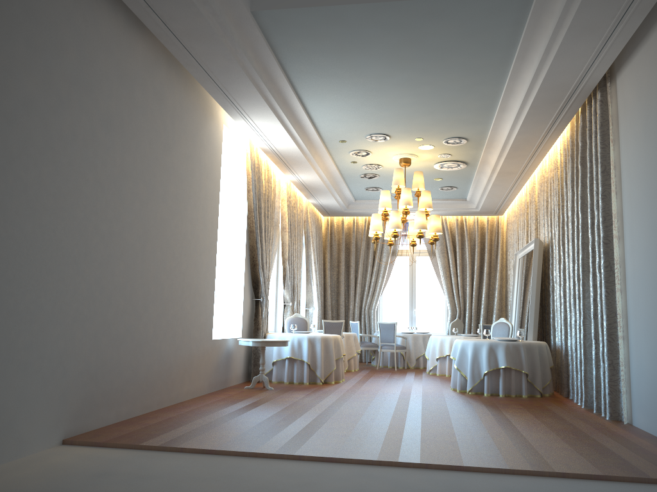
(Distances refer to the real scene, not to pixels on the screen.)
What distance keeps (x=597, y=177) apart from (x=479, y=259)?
8.17 metres

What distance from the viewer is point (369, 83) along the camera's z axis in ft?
25.5

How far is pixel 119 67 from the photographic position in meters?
5.79

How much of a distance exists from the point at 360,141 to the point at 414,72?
2.96 meters

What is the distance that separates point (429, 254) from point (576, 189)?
25.0ft

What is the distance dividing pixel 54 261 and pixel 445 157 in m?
8.01

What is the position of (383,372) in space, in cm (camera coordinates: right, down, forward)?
(120, 277, 1246)

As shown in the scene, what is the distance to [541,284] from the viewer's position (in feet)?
35.1

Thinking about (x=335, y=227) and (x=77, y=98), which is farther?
(x=335, y=227)

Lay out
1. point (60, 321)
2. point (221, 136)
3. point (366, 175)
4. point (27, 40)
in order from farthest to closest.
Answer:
1. point (366, 175)
2. point (221, 136)
3. point (60, 321)
4. point (27, 40)

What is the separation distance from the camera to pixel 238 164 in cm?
1012

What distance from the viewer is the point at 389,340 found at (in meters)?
13.3

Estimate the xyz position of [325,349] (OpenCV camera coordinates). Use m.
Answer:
(-0.05, 1.82, 9.98)

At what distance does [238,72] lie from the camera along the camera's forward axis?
22.8 feet

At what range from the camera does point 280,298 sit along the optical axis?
41.3 feet

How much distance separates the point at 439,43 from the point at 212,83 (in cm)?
287

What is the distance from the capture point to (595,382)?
7.27m

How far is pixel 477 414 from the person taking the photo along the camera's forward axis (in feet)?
22.7

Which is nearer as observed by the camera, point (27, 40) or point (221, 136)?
point (27, 40)

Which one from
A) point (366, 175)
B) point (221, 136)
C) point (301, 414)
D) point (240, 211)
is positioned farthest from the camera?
point (366, 175)

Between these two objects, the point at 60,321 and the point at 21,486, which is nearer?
the point at 21,486

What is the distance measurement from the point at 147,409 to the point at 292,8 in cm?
466

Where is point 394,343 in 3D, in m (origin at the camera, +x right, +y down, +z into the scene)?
(1.54, 2.27, 13.20)
